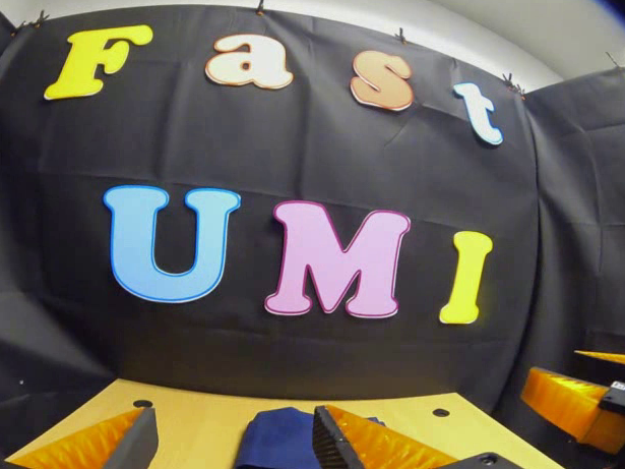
depth from camera for the spot at <208, 48>
Round it. Answer in a sentence.
As far as I can tell, the spot at <208, 48> is 75 cm from the camera.
Let me know the depth of the spot at <334, 134>. Round it. Answer in a sentence.
Measured from the camera, the spot at <334, 134> is 82 cm away.
Please give distance of the spot at <474, 443> from the spot at <334, 134>. Round it. Answer in a sentence.
The 3D distance between the spot at <474, 443> and the spot at <334, 134> comes to 102 cm.
Now find how far the spot at <238, 107> is from the spot at <385, 253>. Round it. Answer in a sentence.
The spot at <238, 107> lies at a distance from the spot at <385, 253> of about 57 cm.
Estimate the distance between the camera and the spot at <474, 443>. Round it. Answer in a sentence.
Looking through the camera, the spot at <474, 443> is about 64 cm away.
How far back from the lens is the spot at <385, 253>? Round it. Answer in a sentence.
The camera's distance to the spot at <385, 253> comes out to 84 cm.
Estimate, in the real 3D scene, the distance from the spot at <58, 275> to the spot at <208, 48>. Round it. Answer in a sentence.
The distance of the spot at <58, 275> from the spot at <208, 48> is about 84 cm.
From this vantage point, how far off is the spot at <58, 275>? Round it. Answer in a sentence.
The spot at <58, 275> lies at roughly 68 cm from the camera.
